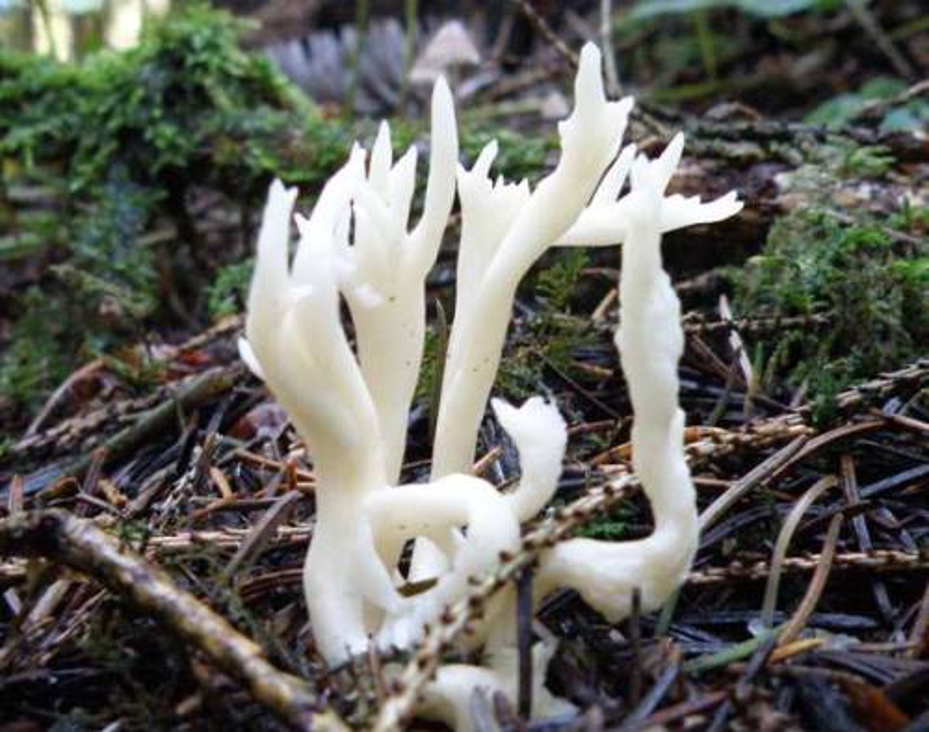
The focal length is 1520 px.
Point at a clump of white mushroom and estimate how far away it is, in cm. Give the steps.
Pixel: (392, 352)
Opposite edges: (426, 708), (588, 45)
Span in the image = sqrt((588 - 426)**2 + (708 - 45)**2) = 683 px
Physical span ~ 7.0 cm
Depth = focal length * physical span / span in the image = 1520 * 7.0 / 683 = 15.6 cm
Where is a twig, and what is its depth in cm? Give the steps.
Pixel: (157, 418)
Opposite edges: (26, 493), (242, 366)
Span in the image = sqrt((242 - 26)**2 + (493 - 366)**2) = 251 px
Physical span ~ 3.6 cm
Depth = focal length * physical span / span in the image = 1520 * 3.6 / 251 = 21.8 cm
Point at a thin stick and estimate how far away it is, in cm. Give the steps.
Pixel: (786, 543)
Opposite edges: (762, 623), (825, 476)
Span in the image = sqrt((825 - 762)**2 + (623 - 476)**2) = 160 px
Physical span ~ 1.7 cm
Depth = focal length * physical span / span in the image = 1520 * 1.7 / 160 = 16.1 cm
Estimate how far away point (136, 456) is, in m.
0.215
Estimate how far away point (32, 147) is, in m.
0.288
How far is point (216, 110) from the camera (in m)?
0.285
